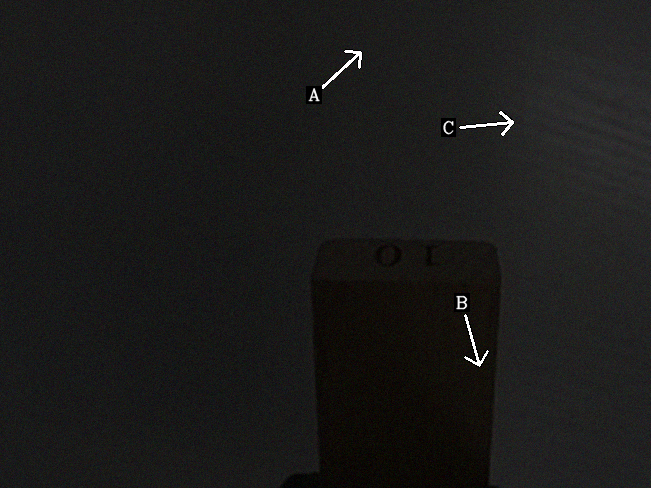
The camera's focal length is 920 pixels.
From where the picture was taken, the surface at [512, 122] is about 0.238 m away.
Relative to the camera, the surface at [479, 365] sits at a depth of 0.116 m.
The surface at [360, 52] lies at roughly 0.241 m from the camera.
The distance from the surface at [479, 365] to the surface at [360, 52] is 0.140 m.
